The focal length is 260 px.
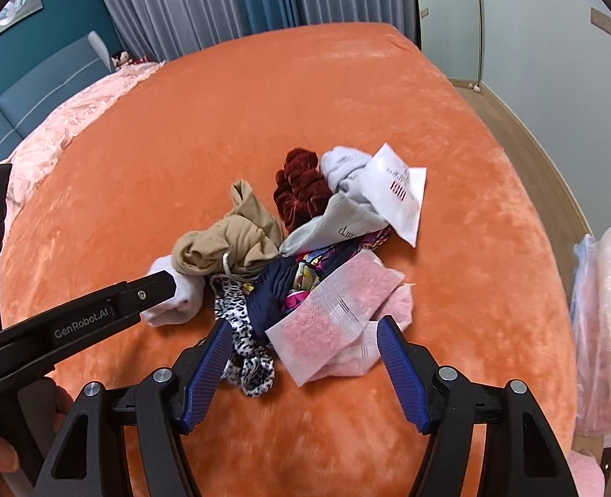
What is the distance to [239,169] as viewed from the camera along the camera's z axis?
0.315 m

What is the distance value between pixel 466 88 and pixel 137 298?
2.190 metres

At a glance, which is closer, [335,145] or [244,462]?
[244,462]

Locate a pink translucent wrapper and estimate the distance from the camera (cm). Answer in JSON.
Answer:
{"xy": [338, 306], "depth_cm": 15.3}

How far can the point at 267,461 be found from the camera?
13.1cm

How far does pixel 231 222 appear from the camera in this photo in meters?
0.198

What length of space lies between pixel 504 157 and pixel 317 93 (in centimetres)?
33.1

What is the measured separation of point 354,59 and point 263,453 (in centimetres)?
73.8

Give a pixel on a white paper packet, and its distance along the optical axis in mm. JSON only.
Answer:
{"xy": [401, 196], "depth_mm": 204}

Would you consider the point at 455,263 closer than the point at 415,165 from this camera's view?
Yes

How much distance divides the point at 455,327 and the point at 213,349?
6.41 inches

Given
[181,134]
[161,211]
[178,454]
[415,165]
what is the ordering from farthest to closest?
1. [181,134]
2. [161,211]
3. [415,165]
4. [178,454]

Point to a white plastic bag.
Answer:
(609, 332)

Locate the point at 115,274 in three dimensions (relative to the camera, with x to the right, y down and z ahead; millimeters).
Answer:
(-226, 29, 252)

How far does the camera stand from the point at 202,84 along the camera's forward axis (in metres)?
0.622

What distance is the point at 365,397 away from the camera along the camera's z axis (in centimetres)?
14.9

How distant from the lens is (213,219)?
0.271 metres

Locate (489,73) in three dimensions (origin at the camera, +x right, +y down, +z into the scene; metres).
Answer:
(1.300, -1.258, 1.195)

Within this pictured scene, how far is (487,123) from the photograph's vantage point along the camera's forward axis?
44.03 inches

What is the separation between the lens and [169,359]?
0.604ft

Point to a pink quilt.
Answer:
[62, 129]

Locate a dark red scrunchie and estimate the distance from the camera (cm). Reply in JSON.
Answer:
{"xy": [299, 192], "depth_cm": 22.6}

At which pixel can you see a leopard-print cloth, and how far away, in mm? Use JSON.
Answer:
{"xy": [244, 353], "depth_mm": 152}
